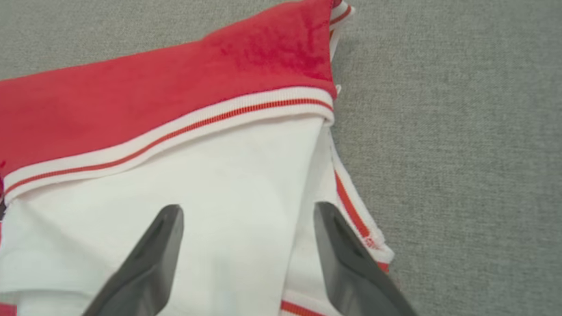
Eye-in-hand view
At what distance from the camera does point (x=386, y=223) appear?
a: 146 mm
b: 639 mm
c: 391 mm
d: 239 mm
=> a: 146 mm
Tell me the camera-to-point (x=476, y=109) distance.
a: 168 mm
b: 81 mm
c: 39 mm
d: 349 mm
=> a: 168 mm
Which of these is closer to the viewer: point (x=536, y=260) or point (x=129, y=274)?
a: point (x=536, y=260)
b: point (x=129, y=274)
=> b: point (x=129, y=274)
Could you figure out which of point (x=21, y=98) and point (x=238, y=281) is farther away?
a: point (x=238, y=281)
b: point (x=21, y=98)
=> b: point (x=21, y=98)
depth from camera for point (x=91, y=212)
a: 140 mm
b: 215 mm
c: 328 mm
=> a: 140 mm
